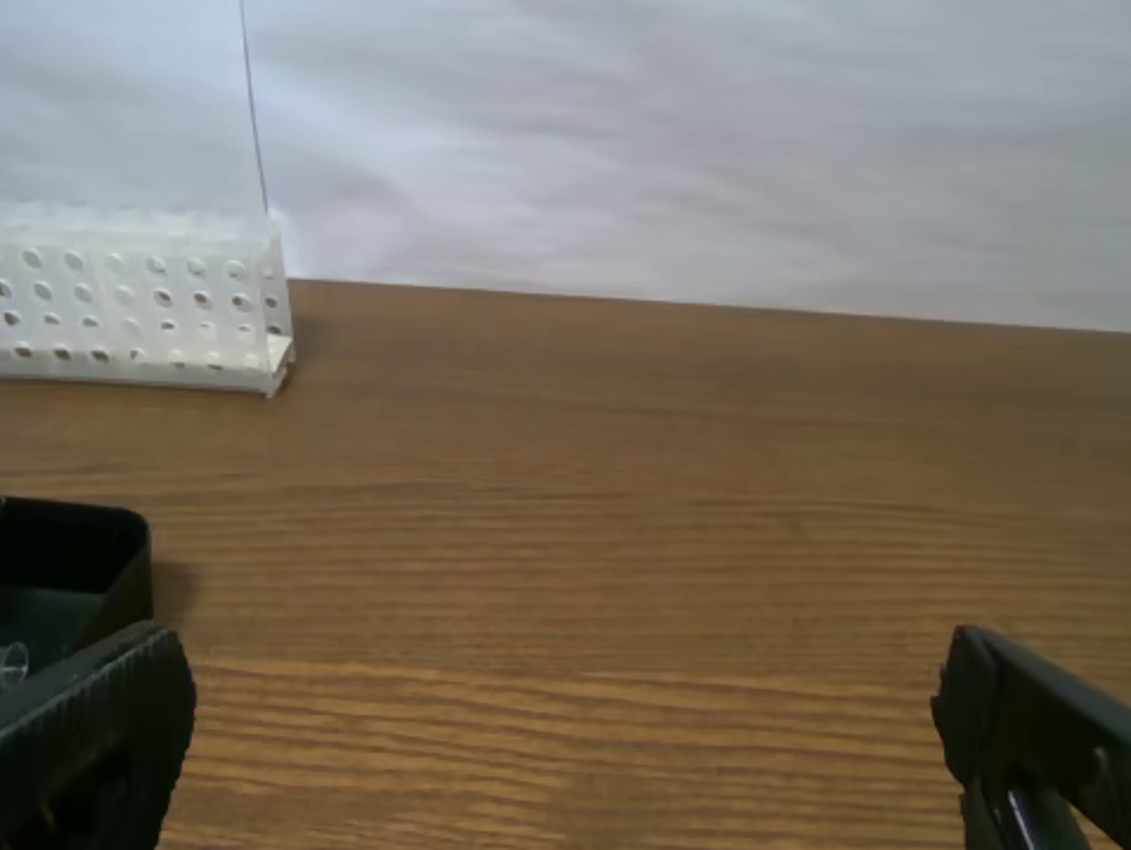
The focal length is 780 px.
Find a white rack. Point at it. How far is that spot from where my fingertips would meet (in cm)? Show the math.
Where the fingertips would meet: pixel (569, 663), depth ~ 9.8 cm
White rack: pixel (126, 294), depth ~ 43.0 cm
Forward = object depth - fingertip depth = 43.0 - 9.8 = 33.2 cm
Right of the fingertips ~ -24.6 cm
Down from the fingertips ~ -10.7 cm
Straight-line distance = sqrt(forward**2 + right**2 + down**2) = sqrt(33.2**2 + (-24.6)**2 + (-10.7)**2) = 42.7 cm
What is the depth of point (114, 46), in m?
0.523
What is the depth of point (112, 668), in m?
0.082
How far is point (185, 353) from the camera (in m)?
0.449
